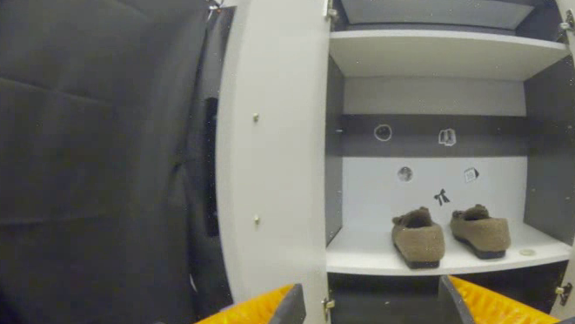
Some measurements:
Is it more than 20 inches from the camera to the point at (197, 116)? yes
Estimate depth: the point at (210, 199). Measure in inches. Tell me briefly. The camera is 44.3 inches from the point at (210, 199).
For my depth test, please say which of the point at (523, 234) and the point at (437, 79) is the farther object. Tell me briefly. The point at (437, 79) is more distant.
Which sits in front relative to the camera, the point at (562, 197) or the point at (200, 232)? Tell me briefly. Should be the point at (562, 197).
